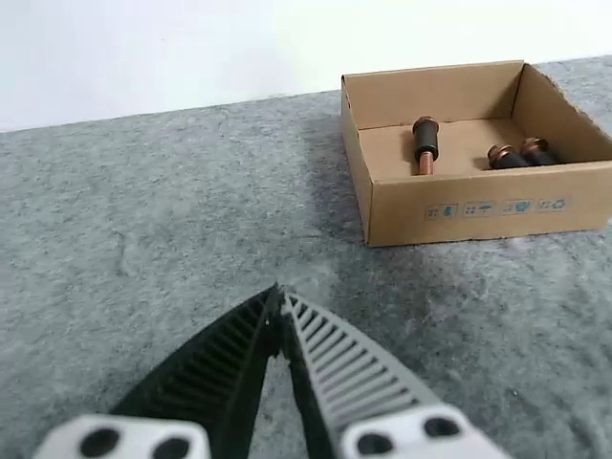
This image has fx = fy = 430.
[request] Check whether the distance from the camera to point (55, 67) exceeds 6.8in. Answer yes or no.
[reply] yes
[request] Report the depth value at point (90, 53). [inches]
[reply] 15.4in
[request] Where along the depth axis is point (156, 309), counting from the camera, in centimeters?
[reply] 25.2cm
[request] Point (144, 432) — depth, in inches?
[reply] 2.8in
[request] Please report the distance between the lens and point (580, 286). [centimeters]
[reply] 24.2cm
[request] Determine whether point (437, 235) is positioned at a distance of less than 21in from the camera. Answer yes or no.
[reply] yes
